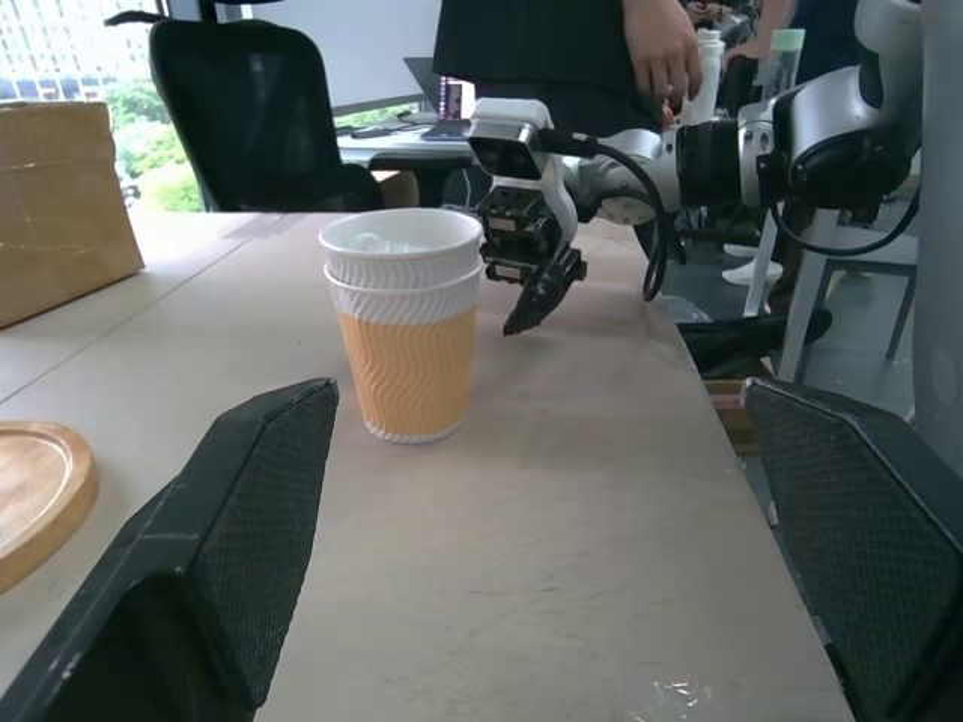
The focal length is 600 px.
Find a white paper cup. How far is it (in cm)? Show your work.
Location: (419, 259)
Opposite edges: (325, 248), (479, 248)
Span in the image = 479 - 325 = 154 px
Real span ~ 6.7 cm
Depth = focal length * real span / span in the image = 600 * 6.7 / 154 = 26.1 cm
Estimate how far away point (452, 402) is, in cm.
29.0
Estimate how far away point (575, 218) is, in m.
0.392
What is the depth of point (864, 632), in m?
0.070
